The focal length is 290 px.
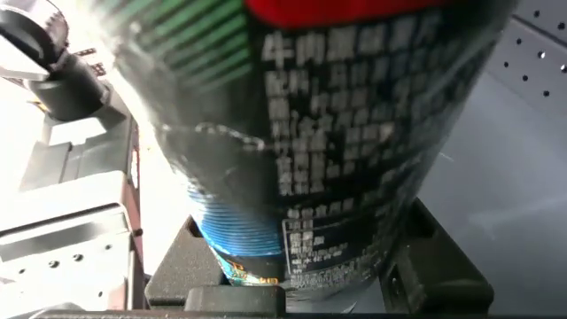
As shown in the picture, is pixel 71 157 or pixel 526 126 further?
pixel 71 157

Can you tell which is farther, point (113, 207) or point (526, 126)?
point (113, 207)

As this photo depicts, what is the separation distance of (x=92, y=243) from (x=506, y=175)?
16.24 inches

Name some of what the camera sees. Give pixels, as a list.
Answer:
- canister (328, 151)

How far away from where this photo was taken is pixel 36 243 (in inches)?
12.37

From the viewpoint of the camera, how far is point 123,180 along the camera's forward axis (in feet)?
1.132

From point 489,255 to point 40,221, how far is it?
429mm

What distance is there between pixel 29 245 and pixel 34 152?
0.133 m

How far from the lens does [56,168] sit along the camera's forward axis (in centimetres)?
35.9

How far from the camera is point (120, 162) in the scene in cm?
36.2

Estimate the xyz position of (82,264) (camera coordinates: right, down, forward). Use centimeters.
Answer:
(-21.5, 11.3, 30.9)

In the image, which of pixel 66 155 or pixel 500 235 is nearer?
pixel 500 235

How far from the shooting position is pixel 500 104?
27.7 centimetres

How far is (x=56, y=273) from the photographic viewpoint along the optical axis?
0.300 m

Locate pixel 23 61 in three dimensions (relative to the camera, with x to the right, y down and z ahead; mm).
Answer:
(-288, -111, 318)

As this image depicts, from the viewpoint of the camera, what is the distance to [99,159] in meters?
0.366

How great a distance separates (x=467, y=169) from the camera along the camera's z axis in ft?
0.781

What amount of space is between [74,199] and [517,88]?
473mm
